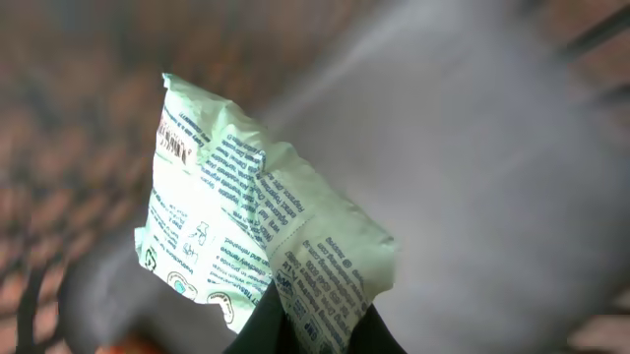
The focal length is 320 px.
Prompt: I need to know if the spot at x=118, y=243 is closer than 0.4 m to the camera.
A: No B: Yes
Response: B

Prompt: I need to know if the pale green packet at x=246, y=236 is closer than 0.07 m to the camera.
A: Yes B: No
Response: B

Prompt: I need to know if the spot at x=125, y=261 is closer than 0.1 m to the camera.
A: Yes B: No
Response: B

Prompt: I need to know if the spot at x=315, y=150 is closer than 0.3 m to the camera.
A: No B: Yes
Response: B

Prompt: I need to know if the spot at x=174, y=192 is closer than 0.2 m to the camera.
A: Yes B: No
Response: A

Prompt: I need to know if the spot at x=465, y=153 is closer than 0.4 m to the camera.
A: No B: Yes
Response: B

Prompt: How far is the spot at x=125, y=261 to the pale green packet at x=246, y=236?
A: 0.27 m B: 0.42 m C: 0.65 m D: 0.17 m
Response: D

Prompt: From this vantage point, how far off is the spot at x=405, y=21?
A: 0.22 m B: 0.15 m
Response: A

